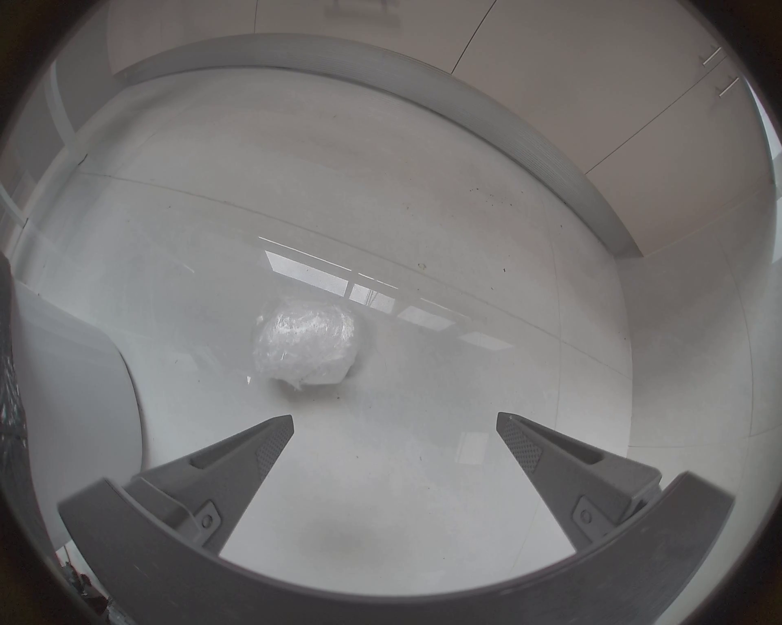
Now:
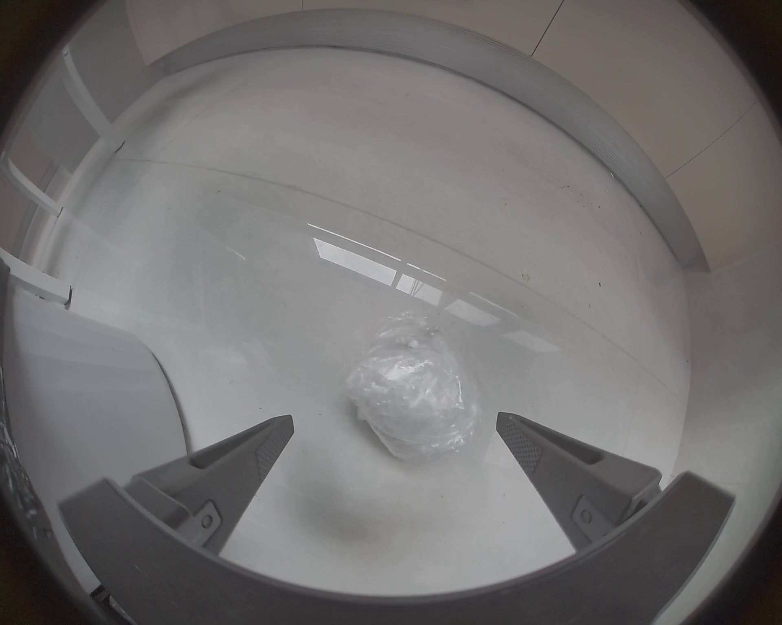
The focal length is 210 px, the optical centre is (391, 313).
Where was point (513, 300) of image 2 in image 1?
[409, 285]
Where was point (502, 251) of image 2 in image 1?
[401, 246]
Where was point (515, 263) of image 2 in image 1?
[412, 255]
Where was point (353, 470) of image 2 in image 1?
hidden
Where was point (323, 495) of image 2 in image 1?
hidden
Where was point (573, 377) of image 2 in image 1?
[477, 350]
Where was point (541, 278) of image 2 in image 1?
[439, 266]
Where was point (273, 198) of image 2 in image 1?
[212, 212]
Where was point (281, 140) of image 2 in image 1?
[222, 162]
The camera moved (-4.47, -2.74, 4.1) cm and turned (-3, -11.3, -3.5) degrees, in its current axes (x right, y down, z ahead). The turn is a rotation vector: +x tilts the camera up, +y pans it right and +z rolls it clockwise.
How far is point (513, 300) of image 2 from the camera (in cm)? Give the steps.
Same point in image 1: (409, 285)
Lens distortion: too large to triangulate
Depth ≈ 17.3 cm
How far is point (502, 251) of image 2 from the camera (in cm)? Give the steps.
Same point in image 1: (401, 246)
Lens distortion: too large to triangulate
Depth ≈ 18.3 cm
